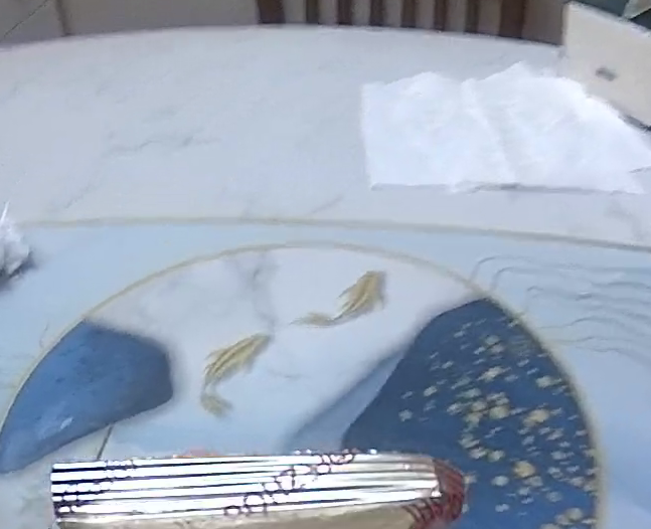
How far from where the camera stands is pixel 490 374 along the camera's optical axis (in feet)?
1.04

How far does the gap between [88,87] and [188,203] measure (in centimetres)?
21.6

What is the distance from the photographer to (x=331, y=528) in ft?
0.43

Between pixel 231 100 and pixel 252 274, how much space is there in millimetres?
208

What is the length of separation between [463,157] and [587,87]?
0.487ft

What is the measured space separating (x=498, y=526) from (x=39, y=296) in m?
0.25

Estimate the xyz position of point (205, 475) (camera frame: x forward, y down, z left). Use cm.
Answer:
(14.1, 4.1, 2.3)

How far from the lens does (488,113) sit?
500mm

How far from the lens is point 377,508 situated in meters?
0.14

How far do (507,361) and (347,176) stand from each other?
0.548 feet

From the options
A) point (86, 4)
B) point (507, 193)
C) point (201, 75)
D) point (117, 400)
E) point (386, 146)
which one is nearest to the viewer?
point (117, 400)

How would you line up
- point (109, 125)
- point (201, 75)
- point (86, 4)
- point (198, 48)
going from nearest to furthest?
point (109, 125)
point (201, 75)
point (198, 48)
point (86, 4)

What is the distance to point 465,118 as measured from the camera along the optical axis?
1.626 feet

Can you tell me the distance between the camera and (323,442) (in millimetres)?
288

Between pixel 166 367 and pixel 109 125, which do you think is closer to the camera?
pixel 166 367

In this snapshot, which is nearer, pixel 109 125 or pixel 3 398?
pixel 3 398

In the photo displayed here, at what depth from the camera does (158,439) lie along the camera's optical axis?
0.953 ft

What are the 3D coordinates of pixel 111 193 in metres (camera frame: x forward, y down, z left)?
(0.444, -0.046, 0.128)

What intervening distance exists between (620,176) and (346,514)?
38.0 centimetres

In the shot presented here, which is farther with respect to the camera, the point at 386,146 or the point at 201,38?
the point at 201,38

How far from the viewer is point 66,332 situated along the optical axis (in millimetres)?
345

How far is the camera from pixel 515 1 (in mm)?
1106

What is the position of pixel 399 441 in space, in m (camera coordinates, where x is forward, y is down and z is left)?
(0.289, 0.069, -0.030)
